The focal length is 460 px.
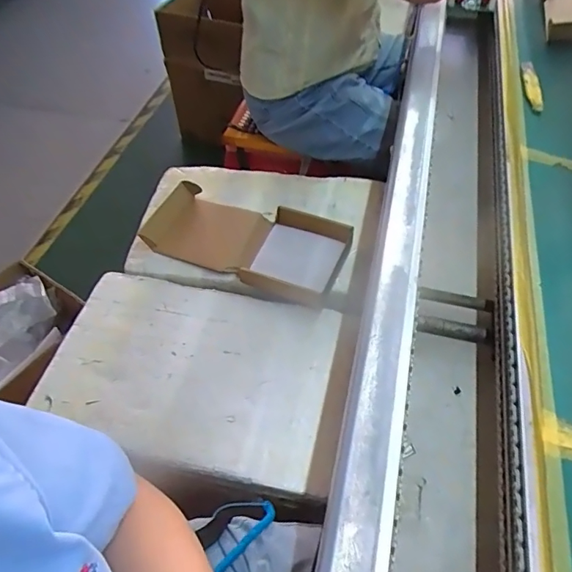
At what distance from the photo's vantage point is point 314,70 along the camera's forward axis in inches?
40.64

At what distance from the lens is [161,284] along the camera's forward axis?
80.7cm

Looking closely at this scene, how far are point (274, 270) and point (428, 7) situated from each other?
57.3 cm

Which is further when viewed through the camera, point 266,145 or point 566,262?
point 266,145

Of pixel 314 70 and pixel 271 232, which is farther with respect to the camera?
pixel 314 70

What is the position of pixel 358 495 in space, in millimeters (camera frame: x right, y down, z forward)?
(55, 160, 356)

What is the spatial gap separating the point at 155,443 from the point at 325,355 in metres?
0.27

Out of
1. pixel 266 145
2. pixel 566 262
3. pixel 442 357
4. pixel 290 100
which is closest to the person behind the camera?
pixel 566 262

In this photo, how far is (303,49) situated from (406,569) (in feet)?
3.06

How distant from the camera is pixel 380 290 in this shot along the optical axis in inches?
18.78

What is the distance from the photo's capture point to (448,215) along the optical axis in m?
0.73

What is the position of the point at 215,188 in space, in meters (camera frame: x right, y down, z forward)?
(-0.143, -0.196, 0.937)

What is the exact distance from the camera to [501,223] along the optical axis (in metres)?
0.57

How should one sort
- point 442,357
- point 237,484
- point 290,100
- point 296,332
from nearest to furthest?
1. point 442,357
2. point 237,484
3. point 296,332
4. point 290,100

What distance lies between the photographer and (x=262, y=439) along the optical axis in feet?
2.06

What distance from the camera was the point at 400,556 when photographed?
42.3 centimetres

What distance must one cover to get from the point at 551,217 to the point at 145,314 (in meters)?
0.59

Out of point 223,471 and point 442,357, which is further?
point 223,471

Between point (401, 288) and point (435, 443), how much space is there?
0.17 m

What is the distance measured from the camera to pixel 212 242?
2.966ft

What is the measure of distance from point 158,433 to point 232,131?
0.79 m

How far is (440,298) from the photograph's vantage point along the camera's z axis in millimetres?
580

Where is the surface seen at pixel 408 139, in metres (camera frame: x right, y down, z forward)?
(0.172, -0.206, 0.656)
